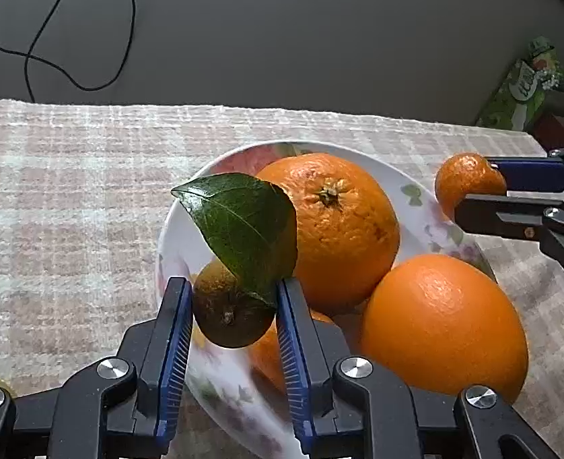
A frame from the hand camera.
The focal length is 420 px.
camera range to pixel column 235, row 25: 51 cm
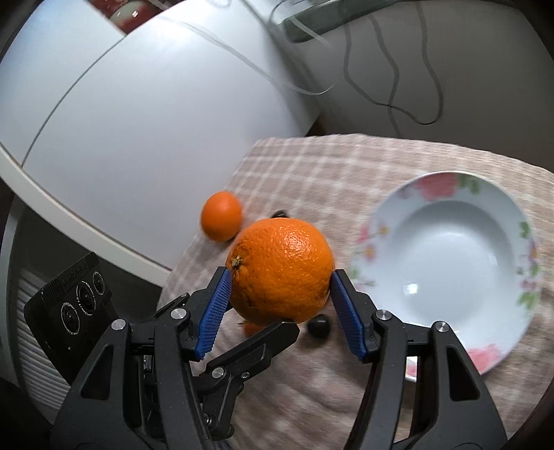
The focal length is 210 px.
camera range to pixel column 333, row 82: 48 cm
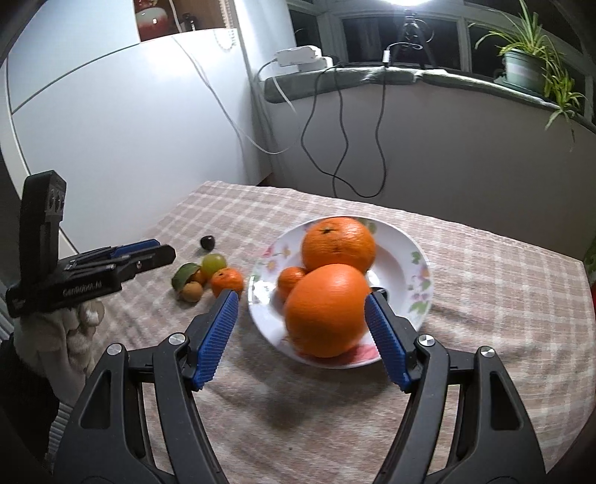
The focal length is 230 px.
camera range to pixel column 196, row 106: 46 cm
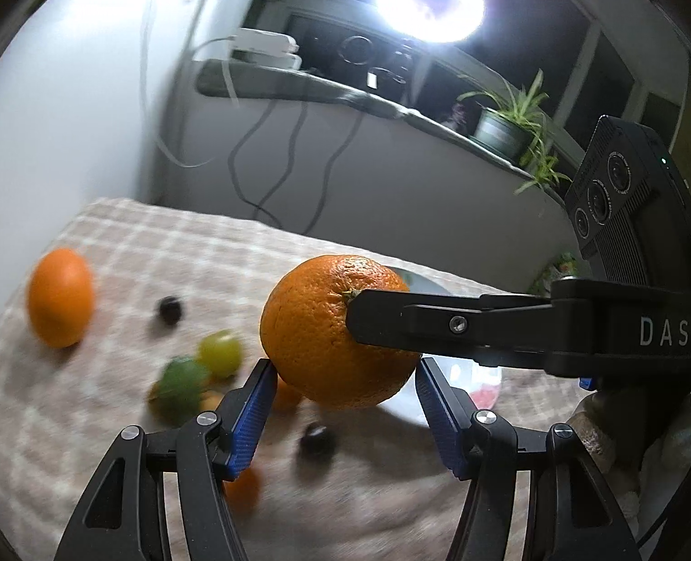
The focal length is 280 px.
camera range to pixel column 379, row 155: 55 cm
